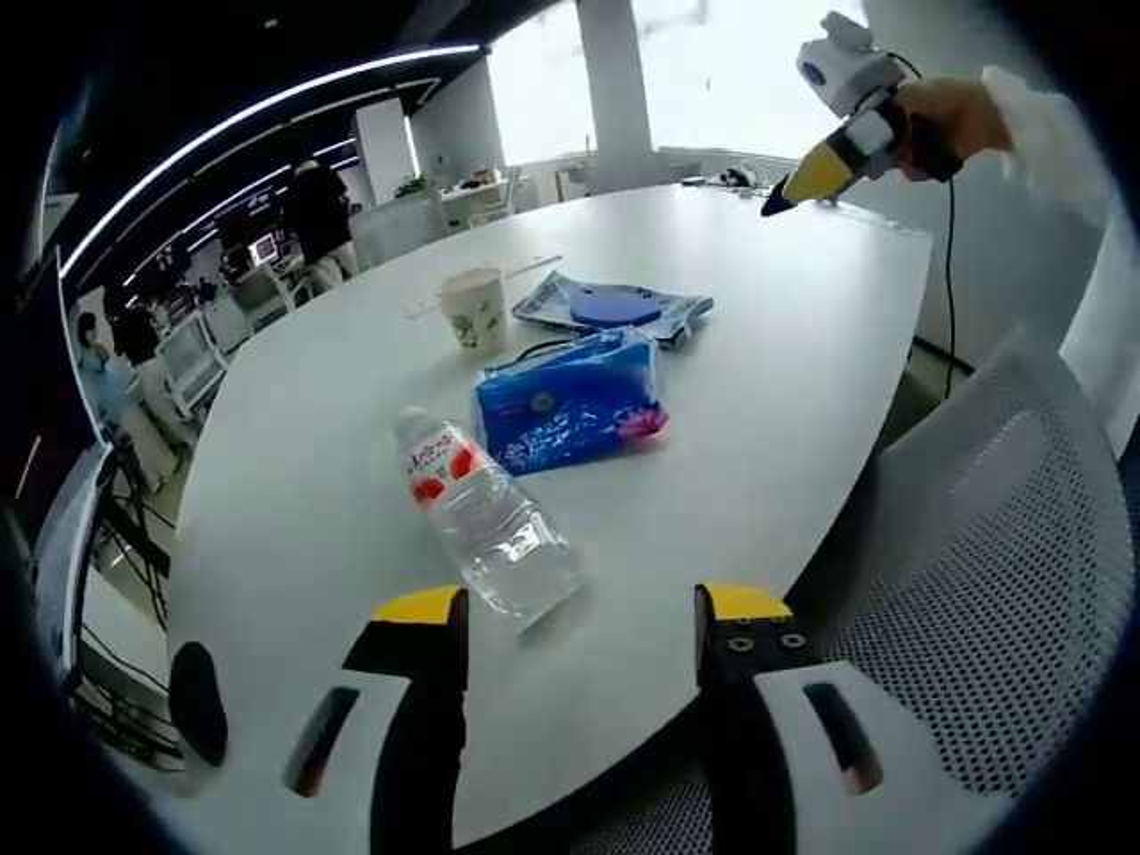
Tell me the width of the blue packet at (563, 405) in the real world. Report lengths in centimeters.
13.2 cm

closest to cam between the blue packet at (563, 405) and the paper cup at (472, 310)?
the blue packet

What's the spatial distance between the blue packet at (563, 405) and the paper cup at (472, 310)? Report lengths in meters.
0.160 m

